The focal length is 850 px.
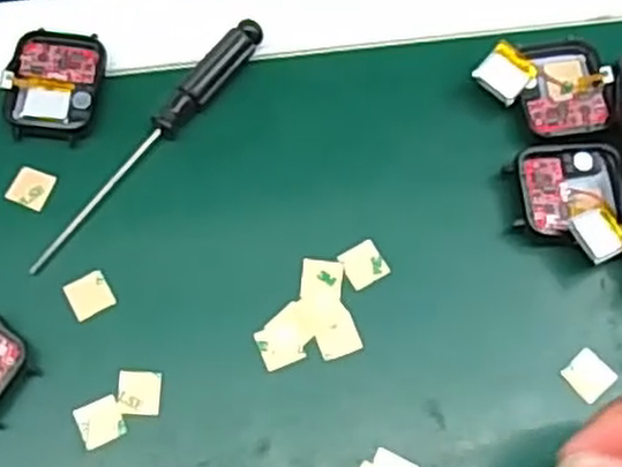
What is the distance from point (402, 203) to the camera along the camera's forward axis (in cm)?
33.8

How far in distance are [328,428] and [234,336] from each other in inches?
1.89

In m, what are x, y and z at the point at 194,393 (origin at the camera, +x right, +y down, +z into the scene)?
(-0.043, 0.058, 0.310)

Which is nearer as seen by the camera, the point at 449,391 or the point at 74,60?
the point at 449,391

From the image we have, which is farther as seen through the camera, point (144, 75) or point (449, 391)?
point (144, 75)

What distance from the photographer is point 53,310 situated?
0.318 meters

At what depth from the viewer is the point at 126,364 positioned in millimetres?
313

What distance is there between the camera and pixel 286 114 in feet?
1.144

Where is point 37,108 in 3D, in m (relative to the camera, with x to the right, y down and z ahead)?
(-0.110, -0.050, 0.340)

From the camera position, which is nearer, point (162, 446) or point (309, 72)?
point (162, 446)

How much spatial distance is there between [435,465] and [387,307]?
0.060 m

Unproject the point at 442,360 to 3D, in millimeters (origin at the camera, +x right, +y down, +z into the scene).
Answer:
(49, 47, 317)

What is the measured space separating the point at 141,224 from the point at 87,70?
69 millimetres

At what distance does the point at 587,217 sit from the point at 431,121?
7.3 cm

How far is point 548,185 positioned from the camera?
33.3 centimetres

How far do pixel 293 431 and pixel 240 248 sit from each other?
73 millimetres

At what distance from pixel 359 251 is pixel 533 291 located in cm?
6.7

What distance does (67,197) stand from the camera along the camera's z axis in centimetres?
33.6

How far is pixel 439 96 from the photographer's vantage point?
353 millimetres

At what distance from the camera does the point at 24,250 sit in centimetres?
32.5

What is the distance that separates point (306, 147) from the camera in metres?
0.345
